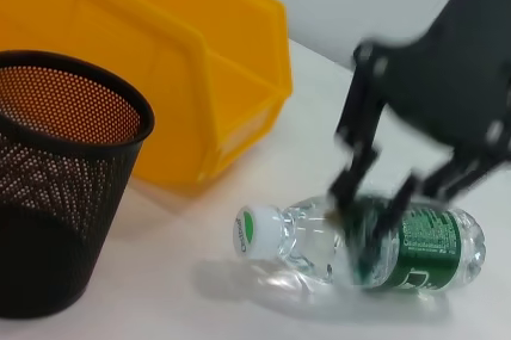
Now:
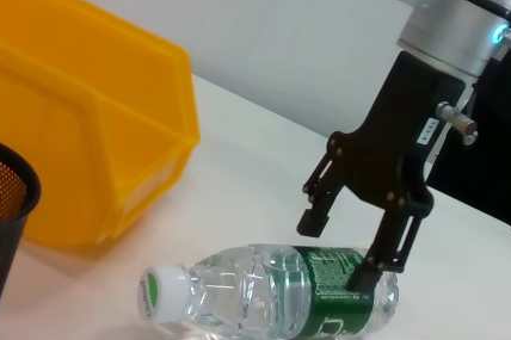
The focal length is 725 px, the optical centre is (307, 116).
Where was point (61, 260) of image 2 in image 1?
[161, 197]
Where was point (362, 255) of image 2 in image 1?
[450, 212]
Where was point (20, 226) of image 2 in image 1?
[135, 152]
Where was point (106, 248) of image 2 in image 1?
[202, 190]
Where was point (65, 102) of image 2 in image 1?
[172, 44]
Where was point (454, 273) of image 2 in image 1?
out of view
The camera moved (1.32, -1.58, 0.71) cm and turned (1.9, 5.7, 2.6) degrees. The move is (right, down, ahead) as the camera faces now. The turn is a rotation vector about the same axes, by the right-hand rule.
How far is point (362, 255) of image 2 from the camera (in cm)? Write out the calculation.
Match in image 1: (450, 212)
Lens distortion: small
Without the rotation = (450, 212) rotated by (-1.9, -5.7, -2.6) degrees = (381, 230)
Disparity in y = 230 - 255 = -25 px
Pixels from centre = 230 - 116 = 114 px
Depth = (focal length × move down - pixels from centre × move ahead) / disparity = (725 × (-1.58) - 114 × 0.71) / (-25) = (-1145.5 - 80.94) / (-25) = -1226.44 / (-25) = 49.1 cm
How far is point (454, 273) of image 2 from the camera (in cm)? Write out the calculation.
Match in image 1: out of view, so can't triangulate
Depth by eye ≈ 66.0 cm
